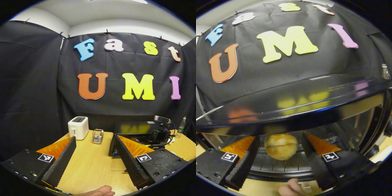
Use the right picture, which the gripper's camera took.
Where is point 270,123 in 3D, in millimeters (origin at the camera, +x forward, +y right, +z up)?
(69, -19, -24)

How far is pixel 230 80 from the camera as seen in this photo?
1.648 feet

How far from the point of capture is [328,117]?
0.070 meters

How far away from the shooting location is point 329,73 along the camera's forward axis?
1.671ft

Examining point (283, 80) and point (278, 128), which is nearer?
point (278, 128)

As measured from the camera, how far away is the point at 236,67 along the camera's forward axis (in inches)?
19.23

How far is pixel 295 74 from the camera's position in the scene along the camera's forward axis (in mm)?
518

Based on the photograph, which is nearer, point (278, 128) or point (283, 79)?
point (278, 128)

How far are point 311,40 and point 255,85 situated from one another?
1.744 ft

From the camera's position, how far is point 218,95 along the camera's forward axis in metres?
0.514

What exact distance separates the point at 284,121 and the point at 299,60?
521 millimetres

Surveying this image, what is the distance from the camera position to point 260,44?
0.473 metres

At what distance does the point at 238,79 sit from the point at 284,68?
320mm

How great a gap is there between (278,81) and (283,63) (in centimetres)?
13.0

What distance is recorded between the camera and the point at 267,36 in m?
0.466

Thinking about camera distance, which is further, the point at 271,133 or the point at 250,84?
the point at 250,84

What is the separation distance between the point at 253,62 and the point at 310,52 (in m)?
0.376

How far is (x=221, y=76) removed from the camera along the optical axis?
1.613 ft

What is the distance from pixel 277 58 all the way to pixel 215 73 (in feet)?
1.778

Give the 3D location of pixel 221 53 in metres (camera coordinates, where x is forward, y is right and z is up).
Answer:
(0.454, -0.572, 0.436)

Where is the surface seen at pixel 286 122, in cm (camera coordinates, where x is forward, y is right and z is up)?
(6.9, -0.5, -2.3)
